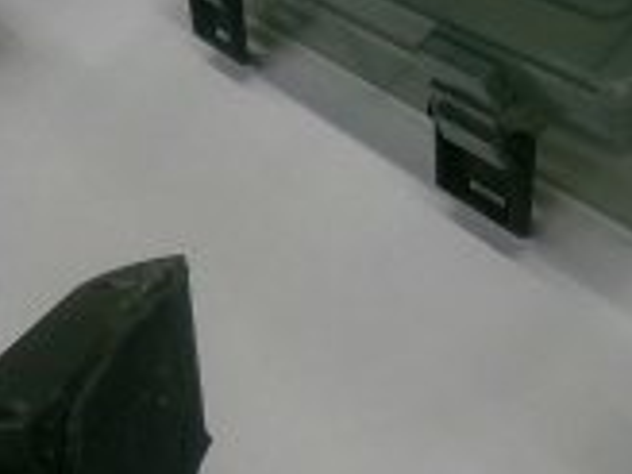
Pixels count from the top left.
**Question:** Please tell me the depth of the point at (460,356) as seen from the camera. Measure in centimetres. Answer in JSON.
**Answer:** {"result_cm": 17.2}

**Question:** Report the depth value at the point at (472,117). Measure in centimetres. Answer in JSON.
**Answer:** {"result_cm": 17.0}

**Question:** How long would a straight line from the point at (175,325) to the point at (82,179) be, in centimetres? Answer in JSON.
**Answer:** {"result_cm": 18.9}

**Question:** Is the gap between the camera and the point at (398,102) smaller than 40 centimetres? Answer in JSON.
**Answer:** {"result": true}

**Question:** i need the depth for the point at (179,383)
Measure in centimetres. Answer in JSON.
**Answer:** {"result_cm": 9.5}

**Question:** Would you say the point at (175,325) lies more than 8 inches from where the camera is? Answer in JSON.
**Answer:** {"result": false}

